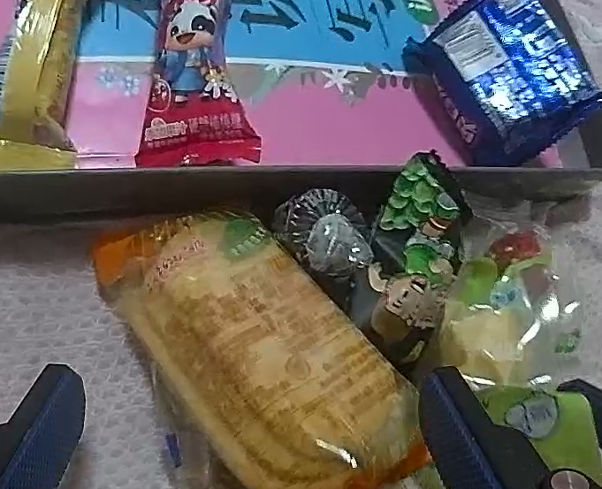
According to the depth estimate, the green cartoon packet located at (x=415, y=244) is 6.5 inches from the camera.
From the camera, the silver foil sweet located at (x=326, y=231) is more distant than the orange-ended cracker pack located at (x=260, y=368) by 1.0 inches.
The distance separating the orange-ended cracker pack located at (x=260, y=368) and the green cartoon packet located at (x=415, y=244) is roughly 2.6 inches.
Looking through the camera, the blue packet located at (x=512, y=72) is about 7.8 inches away.
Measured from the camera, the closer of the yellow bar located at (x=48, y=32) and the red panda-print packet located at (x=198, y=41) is the yellow bar.
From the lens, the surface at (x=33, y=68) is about 5.3 inches away.
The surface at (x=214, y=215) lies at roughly 6.1 inches from the camera.
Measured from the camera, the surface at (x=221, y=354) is 5.0 inches away.
